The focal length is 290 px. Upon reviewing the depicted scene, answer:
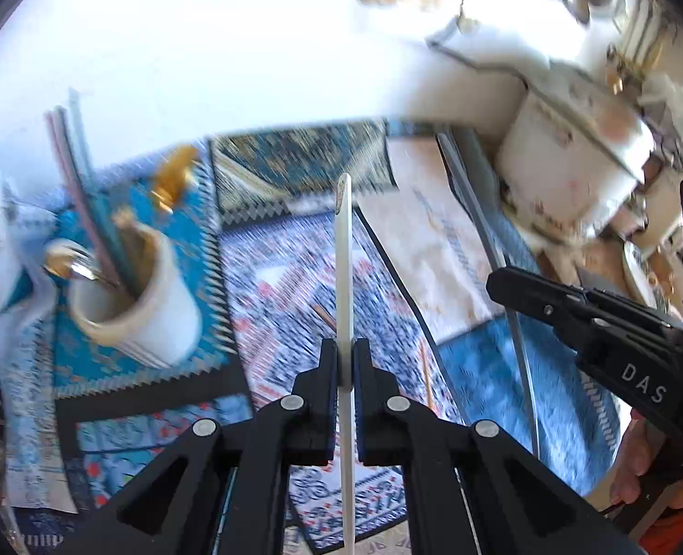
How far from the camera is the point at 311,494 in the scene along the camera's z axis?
0.17 meters

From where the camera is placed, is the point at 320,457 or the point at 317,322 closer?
the point at 320,457

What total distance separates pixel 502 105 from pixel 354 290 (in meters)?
0.44

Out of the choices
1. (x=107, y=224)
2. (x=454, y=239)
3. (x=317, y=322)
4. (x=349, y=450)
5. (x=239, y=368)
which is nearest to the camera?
(x=349, y=450)

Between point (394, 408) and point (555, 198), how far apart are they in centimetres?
42.6

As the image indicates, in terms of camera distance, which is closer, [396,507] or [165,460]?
[165,460]

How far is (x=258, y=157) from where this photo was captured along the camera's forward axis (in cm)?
32.5

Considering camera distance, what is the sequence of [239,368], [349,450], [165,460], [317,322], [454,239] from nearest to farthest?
[165,460]
[349,450]
[239,368]
[317,322]
[454,239]

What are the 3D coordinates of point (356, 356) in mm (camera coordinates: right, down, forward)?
(5, 30, 105)

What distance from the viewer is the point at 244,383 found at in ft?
0.71

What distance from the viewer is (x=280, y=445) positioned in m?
0.06

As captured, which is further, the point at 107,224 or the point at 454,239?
the point at 454,239

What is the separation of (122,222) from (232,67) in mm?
201

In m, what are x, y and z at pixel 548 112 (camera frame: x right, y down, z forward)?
(0.292, -0.234, 0.272)

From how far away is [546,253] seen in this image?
347mm

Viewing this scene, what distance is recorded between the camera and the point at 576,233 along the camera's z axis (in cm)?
34.1

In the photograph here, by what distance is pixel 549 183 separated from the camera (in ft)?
1.07

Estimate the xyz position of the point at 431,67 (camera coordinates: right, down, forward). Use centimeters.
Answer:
(12.3, -29.1, 30.1)

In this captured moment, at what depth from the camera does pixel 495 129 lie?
436 mm

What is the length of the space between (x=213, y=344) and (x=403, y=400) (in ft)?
0.66

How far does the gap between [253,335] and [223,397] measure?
62mm

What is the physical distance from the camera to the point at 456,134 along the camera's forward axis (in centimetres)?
39.8
